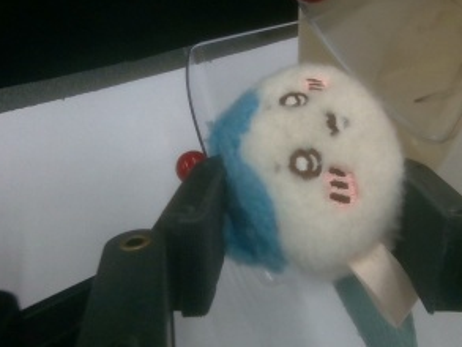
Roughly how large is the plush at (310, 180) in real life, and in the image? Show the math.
True span ≈ 5.4 cm
Edges: (291, 67), (328, 278)
Span in the image = √((328 − 291)² + (278 − 67)²) = 214 px
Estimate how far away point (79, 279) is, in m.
0.198
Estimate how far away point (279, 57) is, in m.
0.309
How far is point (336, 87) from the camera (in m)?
0.086
